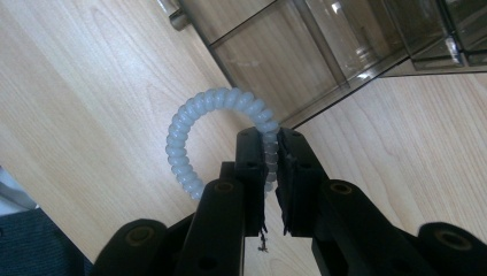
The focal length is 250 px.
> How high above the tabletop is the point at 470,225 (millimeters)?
0 mm
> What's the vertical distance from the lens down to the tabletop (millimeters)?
185 mm
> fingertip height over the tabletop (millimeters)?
78 mm
